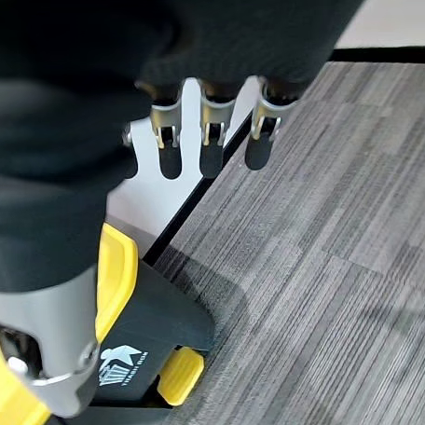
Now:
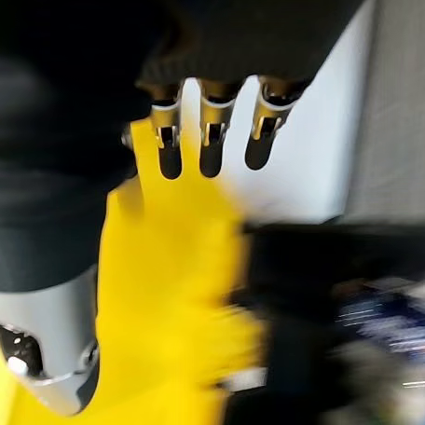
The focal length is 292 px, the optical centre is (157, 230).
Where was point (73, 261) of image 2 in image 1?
on the gripper
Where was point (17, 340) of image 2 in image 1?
on the gripper
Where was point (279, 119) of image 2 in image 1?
on the gripper
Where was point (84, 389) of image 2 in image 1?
on the gripper
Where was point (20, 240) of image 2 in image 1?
on the gripper
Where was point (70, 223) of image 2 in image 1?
on the gripper
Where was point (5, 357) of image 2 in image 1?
on the gripper
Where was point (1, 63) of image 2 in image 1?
on the gripper
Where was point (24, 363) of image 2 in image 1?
on the gripper
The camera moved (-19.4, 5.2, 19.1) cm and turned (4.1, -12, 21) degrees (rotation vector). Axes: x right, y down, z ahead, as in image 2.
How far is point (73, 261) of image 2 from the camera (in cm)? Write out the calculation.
Match in image 1: it moves with the camera, so can't triangulate
Depth by eye: about 6.5 cm
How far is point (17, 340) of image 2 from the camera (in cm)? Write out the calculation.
Match in image 1: it moves with the camera, so can't triangulate
Depth by eye: about 6.4 cm
